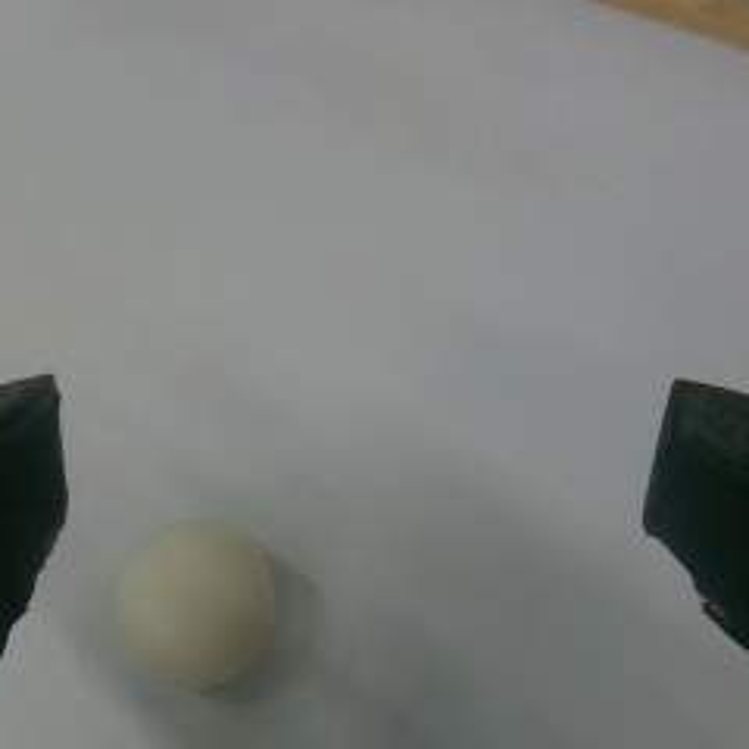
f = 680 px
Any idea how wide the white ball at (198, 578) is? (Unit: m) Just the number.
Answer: 0.038
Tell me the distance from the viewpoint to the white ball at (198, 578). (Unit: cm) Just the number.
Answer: 16.2
